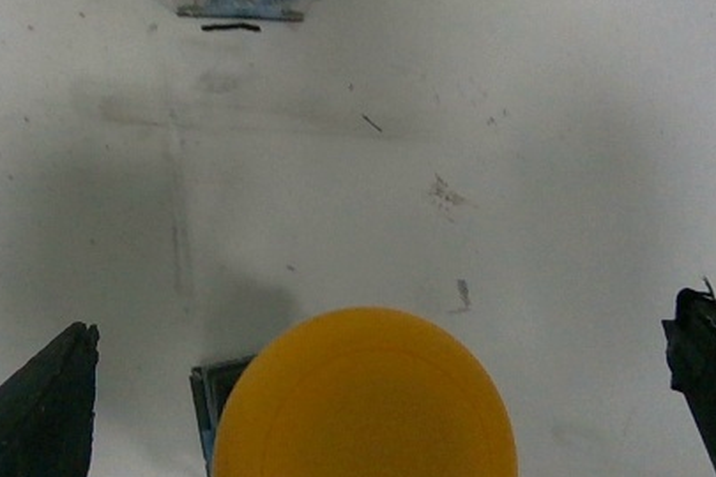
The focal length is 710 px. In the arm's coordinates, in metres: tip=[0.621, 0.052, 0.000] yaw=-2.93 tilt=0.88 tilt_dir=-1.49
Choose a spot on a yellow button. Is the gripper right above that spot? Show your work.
Yellow button: pixel (365, 447)
Spot straight below the gripper: (355, 325)
Offset right in the picture ≈ -0.001 m
Offset up in the picture ≈ -0.016 m
Picture right, in the arm's axes = (cos(yaw), sin(yaw)) = (cos(-2.93), sin(-2.93)) = (-0.978, -0.210)
Picture up, in the arm's axes = (-sin(yaw), cos(yaw)) = (0.210, -0.978)
Move = offset right × picture right + offset up × picture up = -0.001 × (-0.978, -0.210) + (-0.016) × (0.210, -0.978) = (-0.002, 0.016) m
New position = tip + move = (0.621, 0.052) + (-0.002, 0.016) = (0.619, 0.068) m
Distance to move = √((-0.002)² + 0.016²) = 0.016 m
Lined up (within 0.02 m)? 0.016 < 0.02, so yes
